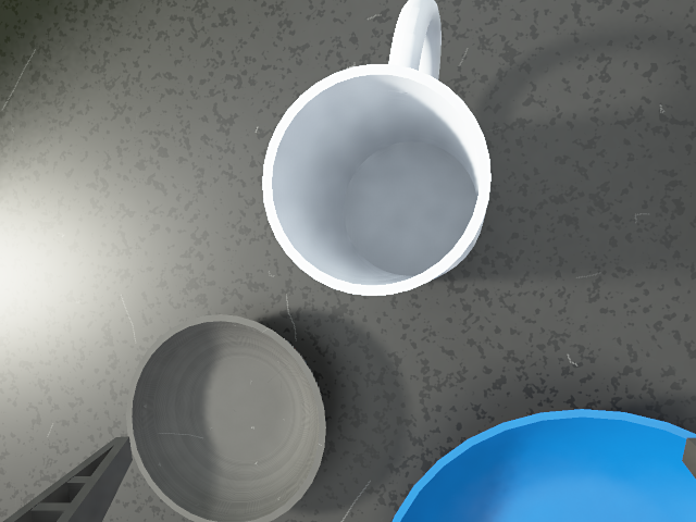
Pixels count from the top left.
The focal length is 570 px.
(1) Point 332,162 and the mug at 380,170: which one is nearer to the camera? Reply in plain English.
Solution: It looks like point 332,162 is nearer.
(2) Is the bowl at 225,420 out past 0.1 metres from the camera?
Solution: Yes.
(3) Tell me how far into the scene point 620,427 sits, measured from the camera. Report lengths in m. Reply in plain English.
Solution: Close to 0.219 metres.
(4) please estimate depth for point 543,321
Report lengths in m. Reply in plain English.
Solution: Maybe 0.251 metres.
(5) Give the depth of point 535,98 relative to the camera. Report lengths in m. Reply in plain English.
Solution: Depth: 0.251 metres.
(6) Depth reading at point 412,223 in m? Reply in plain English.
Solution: It's 0.259 metres away.
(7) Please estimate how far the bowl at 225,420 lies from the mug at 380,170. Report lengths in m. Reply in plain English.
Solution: 0.143 metres
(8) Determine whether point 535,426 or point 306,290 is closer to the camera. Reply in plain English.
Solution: Point 535,426.
